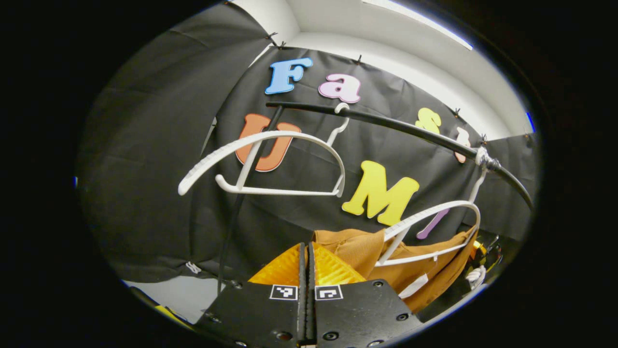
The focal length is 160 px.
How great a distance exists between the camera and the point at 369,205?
0.619 meters

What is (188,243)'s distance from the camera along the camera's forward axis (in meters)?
0.640

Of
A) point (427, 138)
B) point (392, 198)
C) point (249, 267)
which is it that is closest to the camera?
point (427, 138)

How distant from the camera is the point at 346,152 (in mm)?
649

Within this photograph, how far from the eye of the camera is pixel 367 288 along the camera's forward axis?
0.059 meters

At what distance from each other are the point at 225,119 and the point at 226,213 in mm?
551

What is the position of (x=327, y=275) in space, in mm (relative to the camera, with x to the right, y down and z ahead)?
(10, 72, 82)

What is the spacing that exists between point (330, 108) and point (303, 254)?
0.785 ft

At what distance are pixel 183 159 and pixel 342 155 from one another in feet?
2.444

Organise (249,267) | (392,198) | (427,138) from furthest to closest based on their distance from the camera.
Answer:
(249,267) → (392,198) → (427,138)

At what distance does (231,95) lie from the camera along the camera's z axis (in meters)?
0.648

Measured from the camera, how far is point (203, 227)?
0.695 meters

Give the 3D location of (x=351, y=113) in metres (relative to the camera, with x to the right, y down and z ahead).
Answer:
(0.062, -0.113, 0.221)

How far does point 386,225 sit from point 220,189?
0.808 meters

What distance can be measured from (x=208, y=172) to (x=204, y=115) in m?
0.329

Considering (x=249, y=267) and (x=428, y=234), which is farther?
(x=249, y=267)

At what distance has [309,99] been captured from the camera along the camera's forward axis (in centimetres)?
67.8

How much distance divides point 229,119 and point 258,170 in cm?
36.2

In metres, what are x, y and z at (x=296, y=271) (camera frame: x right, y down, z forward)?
(-0.010, 0.073, 0.088)

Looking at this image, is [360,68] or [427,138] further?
[360,68]

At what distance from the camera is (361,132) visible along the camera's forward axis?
656mm

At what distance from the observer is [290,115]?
0.683 m
